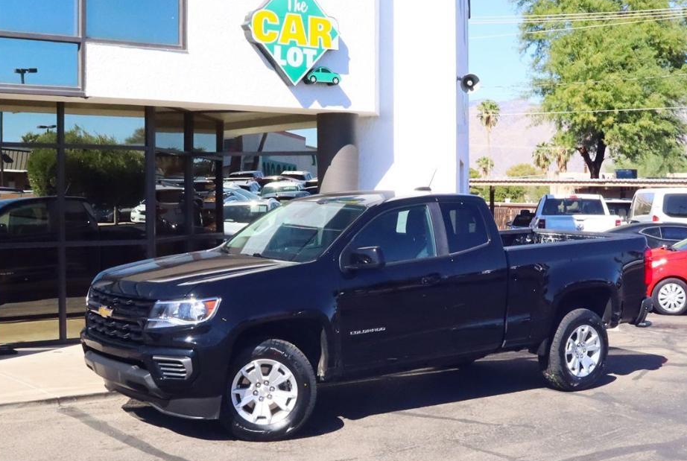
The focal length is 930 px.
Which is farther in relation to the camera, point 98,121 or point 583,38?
point 583,38

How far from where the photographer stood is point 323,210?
8.48m

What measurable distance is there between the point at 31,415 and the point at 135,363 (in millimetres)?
1616

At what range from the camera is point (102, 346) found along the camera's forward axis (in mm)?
7453

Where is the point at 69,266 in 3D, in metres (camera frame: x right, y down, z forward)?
(-3.43, 0.45, 11.63)

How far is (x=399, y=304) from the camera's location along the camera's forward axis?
788 centimetres

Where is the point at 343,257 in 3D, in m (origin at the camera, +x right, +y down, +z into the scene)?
(0.00, 0.22, 7.65)

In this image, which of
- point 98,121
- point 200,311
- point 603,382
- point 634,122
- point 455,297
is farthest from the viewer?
point 634,122

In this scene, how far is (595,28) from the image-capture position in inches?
1756

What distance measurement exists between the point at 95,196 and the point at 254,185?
9.80 ft

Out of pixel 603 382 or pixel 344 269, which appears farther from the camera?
pixel 603 382

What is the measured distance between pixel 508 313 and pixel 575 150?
40.7 metres

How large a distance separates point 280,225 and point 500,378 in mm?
3053

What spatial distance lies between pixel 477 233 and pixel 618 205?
25573 mm

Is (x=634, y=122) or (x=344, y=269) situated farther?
(x=634, y=122)

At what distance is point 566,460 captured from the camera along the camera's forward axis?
6767 millimetres

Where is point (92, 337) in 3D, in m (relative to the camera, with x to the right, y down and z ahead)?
(-2.06, 0.88, 7.63)

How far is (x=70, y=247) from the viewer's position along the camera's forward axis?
1160 centimetres

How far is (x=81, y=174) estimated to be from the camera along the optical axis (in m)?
11.7

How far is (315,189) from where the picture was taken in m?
13.9

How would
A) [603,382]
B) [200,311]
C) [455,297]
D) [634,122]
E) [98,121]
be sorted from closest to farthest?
1. [200,311]
2. [455,297]
3. [603,382]
4. [98,121]
5. [634,122]

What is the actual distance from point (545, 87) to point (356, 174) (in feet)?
112

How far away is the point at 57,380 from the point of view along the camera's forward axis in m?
9.24
